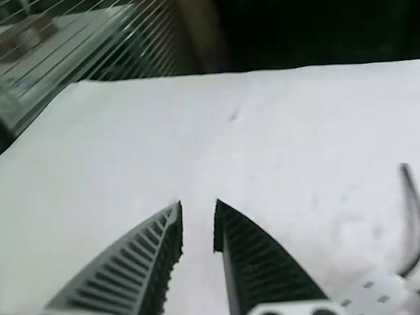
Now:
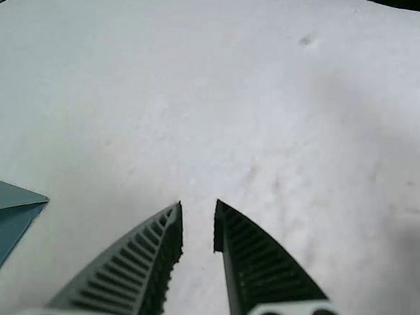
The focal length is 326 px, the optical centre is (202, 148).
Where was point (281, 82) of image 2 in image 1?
[224, 154]
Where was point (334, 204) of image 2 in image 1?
[289, 235]
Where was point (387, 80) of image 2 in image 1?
[302, 124]
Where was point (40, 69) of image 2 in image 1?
[33, 210]
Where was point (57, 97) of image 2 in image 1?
[51, 228]
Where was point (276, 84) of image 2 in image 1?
[220, 157]
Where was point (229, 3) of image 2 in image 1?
[169, 106]
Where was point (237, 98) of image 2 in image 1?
[194, 178]
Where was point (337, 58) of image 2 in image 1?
[260, 121]
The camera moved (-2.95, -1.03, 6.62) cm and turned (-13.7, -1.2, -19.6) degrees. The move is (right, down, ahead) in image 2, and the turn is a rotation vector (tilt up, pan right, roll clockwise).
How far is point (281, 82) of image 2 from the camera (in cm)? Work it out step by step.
Match in image 1: (224, 154)
Lens distortion: small
Corrected for the turn = (224, 154) rotated by (13.7, 1.2, 19.6) degrees = (241, 85)
Parallax in x = 241 − 281 = -40 px
Pixels from centre = 241 − 202 = 39 px
Depth = (focal length × move right − pixels from centre × move ahead) ÷ parallax = (326 × (-2.95) − 39 × 6.62) ÷ (-40) = (-961.7 − 258.18) ÷ (-40) = -1219.88 ÷ (-40) = 30.5 cm
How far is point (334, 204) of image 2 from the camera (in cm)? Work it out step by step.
Match in image 1: (289, 235)
Lens distortion: small
Corrected for the turn = (289, 235) rotated by (13.7, 1.2, 19.6) degrees = (272, 181)
Parallax in x = 272 − 334 = -62 px
Pixels from centre = 272 − 202 = 70 px
Depth = (focal length × move right − pixels from centre × move ahead) ÷ parallax = (326 × (-2.95) − 70 × 6.62) ÷ (-62) = (-961.7 − 463.4) ÷ (-62) = -1425.1 ÷ (-62) = 23.0 cm
